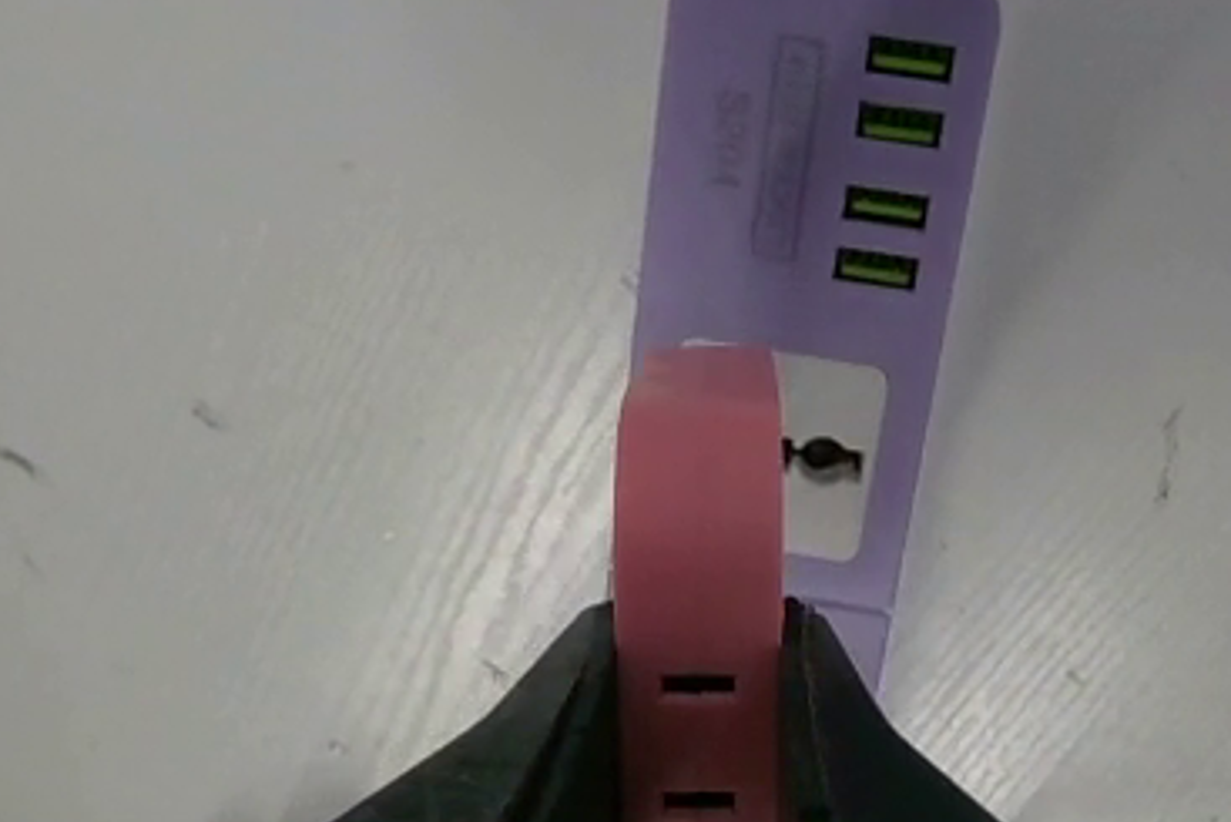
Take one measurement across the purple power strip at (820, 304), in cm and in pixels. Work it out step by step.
Real size ≈ 4.7 cm
Edges: (642, 275), (943, 325)
Size in pixels = √((943 − 642)² + (325 − 275)²) = 305 px
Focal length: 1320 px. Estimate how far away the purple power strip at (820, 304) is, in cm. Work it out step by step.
Distance from the camera = focal length × real size / size in pixels = 1320 × 4.7 / 305 = 20.3 cm
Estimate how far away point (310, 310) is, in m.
0.246
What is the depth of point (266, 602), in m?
0.267
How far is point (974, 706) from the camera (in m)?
0.260
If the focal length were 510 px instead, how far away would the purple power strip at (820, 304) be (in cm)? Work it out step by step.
Distance from the camera = focal length × real size / size in pixels = 510 × 4.7 / 305 = 7.9 cm
